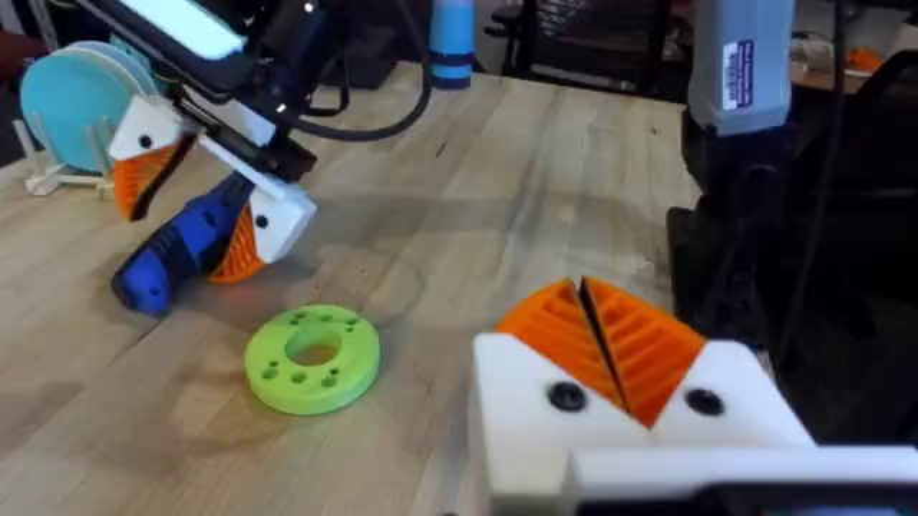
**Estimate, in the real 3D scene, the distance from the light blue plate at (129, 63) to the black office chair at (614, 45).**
~1.734 metres

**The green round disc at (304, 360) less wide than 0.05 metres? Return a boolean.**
false

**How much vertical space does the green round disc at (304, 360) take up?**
It's 0.020 metres tall.

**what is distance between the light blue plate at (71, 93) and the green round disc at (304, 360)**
~0.387 metres

